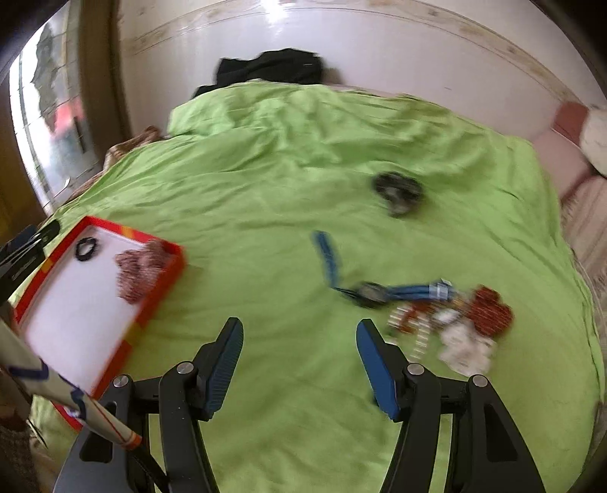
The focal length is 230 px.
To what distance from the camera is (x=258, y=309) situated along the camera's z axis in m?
0.249

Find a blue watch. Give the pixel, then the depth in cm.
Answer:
(364, 292), 26.1 cm

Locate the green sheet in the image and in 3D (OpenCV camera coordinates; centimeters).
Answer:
(266, 171), at (-7.1, -19.2, 46.7)

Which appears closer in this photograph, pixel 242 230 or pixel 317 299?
pixel 317 299

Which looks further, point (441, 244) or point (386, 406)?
point (441, 244)

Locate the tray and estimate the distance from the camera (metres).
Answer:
(152, 300), 0.222 metres

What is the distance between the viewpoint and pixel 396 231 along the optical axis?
34.6 centimetres

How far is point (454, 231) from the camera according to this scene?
360mm

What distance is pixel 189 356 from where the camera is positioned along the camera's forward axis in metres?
0.205

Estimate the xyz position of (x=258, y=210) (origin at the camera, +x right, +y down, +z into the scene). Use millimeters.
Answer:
(-66, -82, 367)

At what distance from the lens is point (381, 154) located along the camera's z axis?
1.408 feet

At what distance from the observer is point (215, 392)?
0.068 metres

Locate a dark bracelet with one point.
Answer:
[397, 190]

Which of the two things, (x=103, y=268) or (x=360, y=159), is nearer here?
(x=103, y=268)

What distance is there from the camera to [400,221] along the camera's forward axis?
1.199ft

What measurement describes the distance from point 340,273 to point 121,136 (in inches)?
49.34

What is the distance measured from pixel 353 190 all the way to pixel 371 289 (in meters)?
0.223

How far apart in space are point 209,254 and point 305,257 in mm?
130

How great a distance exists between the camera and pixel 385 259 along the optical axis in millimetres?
307

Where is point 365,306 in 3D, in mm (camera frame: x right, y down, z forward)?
(75, 52, 257)
